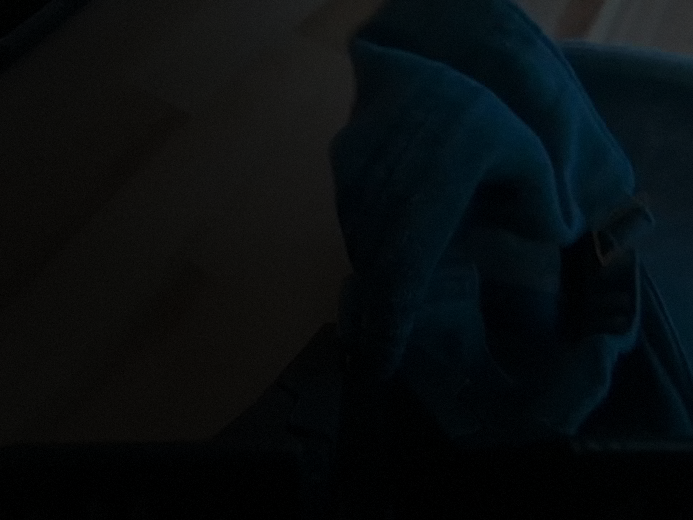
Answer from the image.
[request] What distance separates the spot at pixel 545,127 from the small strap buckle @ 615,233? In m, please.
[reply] 0.041
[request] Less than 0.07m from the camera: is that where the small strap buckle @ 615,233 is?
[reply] No.
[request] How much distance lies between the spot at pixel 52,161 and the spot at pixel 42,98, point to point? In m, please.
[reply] 0.037
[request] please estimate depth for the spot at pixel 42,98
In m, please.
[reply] 0.205
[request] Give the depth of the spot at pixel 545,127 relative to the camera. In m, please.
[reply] 0.130
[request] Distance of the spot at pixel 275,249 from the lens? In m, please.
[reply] 0.179
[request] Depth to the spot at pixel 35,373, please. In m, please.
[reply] 0.155
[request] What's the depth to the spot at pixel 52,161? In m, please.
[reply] 0.191
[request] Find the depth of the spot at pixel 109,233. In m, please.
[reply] 0.178
